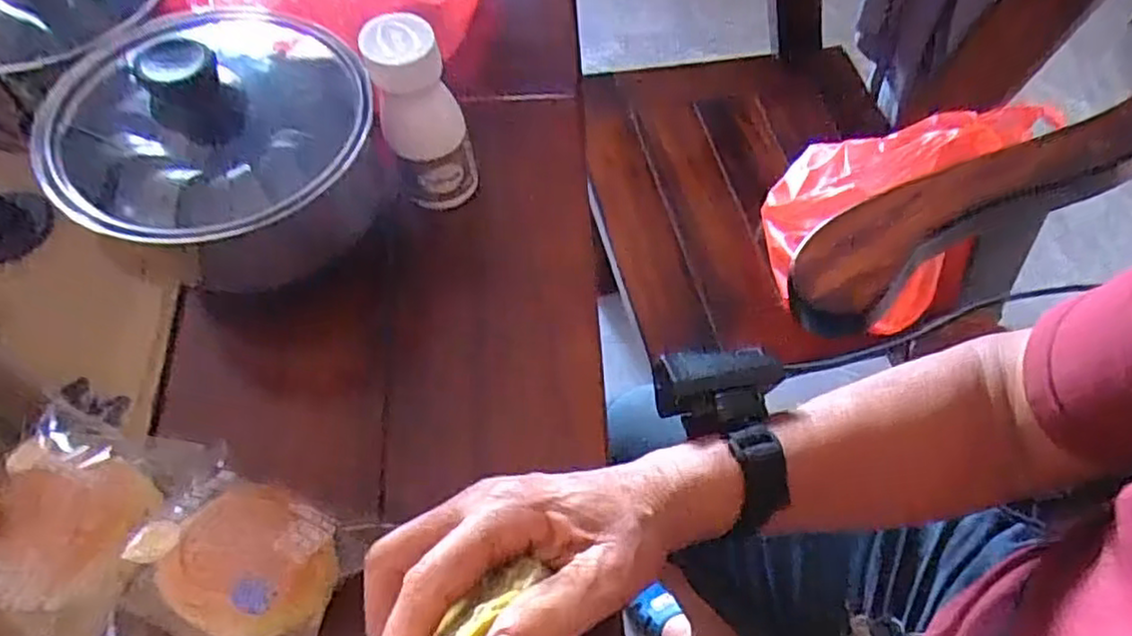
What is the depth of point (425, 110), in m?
0.405
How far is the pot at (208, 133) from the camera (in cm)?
39.5
